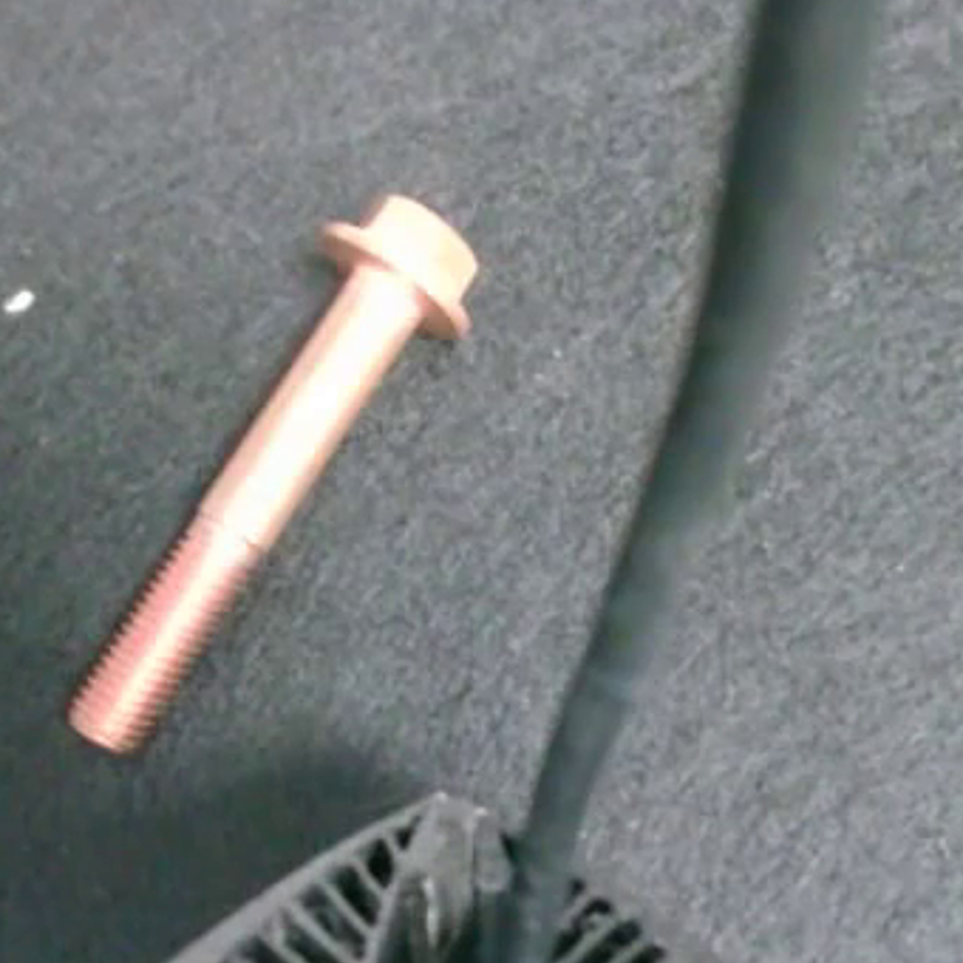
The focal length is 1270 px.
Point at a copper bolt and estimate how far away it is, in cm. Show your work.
Pixel: (409, 261)
Opposite edges: (194, 658), (430, 213)
Size in pixels = √((430 - 194)² + (658 - 213)²) = 504 px
Physical size ≈ 6.3 cm
Distance from the camera = focal length · physical size / size in pixels = 1270 · 6.3 / 504 = 15.9 cm
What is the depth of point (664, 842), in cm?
14.8
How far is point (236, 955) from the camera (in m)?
0.102
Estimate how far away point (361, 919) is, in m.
0.111
